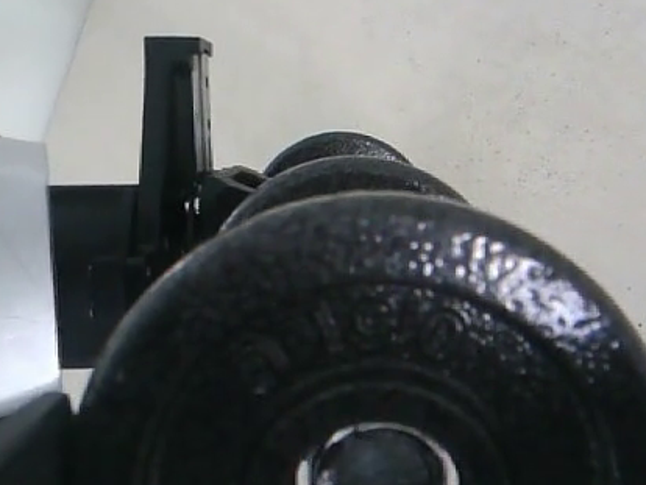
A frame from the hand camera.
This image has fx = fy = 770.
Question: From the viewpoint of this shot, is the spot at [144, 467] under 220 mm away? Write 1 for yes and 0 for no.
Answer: 1

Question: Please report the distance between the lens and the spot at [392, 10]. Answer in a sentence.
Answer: In this image, the depth of the spot at [392, 10] is roughly 479 mm.

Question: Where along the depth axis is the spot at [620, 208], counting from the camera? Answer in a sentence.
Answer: Looking through the camera, the spot at [620, 208] is about 327 mm away.

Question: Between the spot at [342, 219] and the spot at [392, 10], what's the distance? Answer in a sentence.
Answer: A string stretched from the spot at [342, 219] to the spot at [392, 10] would measure 415 mm.

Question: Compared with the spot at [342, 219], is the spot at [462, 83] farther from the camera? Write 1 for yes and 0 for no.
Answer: 1

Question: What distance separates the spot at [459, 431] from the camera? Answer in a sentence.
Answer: The camera sees the spot at [459, 431] at a depth of 92 mm.

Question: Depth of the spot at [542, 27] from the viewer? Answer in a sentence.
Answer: The spot at [542, 27] sits 382 mm from the camera.

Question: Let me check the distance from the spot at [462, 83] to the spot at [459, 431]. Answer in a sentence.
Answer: The 3D distance between the spot at [462, 83] and the spot at [459, 431] comes to 349 mm.

